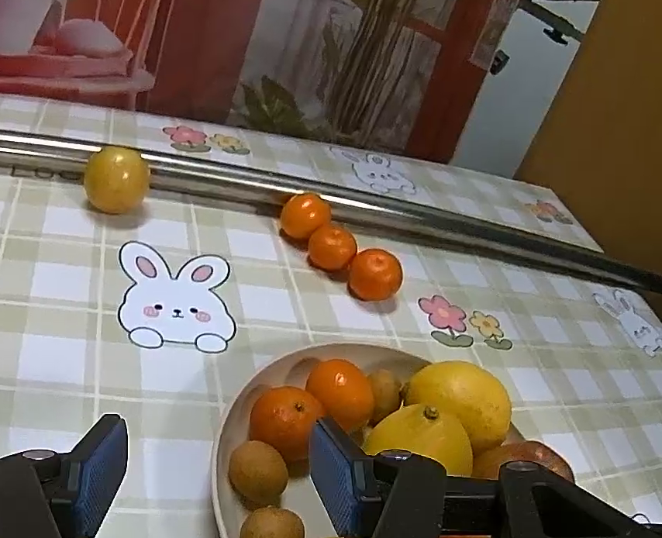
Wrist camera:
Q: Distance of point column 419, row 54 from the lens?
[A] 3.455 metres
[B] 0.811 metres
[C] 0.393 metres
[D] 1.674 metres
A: B
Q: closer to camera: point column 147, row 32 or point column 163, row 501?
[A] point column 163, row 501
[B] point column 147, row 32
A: A
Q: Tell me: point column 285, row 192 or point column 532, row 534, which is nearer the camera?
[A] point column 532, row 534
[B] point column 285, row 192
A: A
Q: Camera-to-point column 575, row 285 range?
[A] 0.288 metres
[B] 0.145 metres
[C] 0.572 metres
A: C
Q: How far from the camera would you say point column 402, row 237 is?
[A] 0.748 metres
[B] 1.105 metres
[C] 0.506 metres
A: C
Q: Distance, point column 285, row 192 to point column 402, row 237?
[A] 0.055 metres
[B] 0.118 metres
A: B
